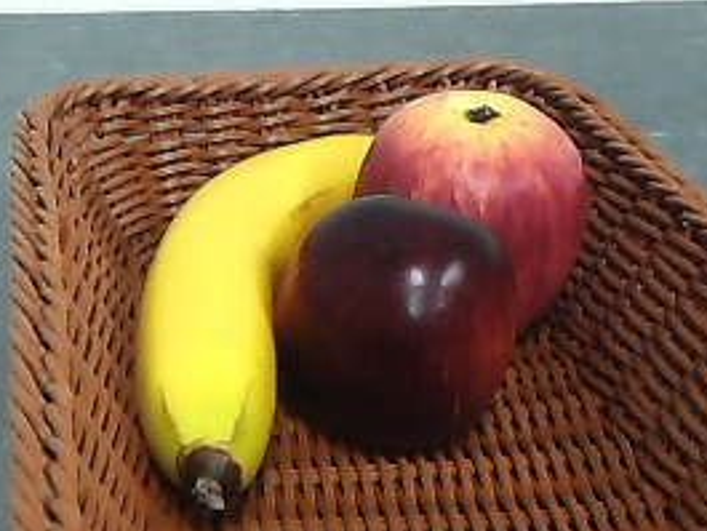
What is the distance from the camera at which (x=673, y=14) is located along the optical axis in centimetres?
74.9

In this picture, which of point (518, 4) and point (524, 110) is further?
point (518, 4)

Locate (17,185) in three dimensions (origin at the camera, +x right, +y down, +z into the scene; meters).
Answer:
(-0.099, -0.024, 0.351)

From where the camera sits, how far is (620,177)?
0.388m

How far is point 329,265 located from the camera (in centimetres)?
31.5

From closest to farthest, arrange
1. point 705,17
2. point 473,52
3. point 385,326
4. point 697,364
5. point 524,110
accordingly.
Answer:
point 385,326 < point 697,364 < point 524,110 < point 473,52 < point 705,17

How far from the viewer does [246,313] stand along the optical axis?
1.037 ft

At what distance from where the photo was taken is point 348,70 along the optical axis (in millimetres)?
447

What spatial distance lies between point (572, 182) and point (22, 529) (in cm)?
20.4

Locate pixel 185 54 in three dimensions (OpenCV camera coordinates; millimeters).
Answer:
(-91, -114, 659)

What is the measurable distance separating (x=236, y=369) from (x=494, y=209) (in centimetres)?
9.4

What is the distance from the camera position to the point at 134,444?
29.1cm

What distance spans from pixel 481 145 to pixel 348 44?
0.342m

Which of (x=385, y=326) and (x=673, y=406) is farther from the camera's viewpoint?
(x=673, y=406)

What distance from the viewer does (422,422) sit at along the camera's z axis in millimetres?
315

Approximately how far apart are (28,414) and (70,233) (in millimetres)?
103

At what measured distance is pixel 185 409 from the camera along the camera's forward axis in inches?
11.09
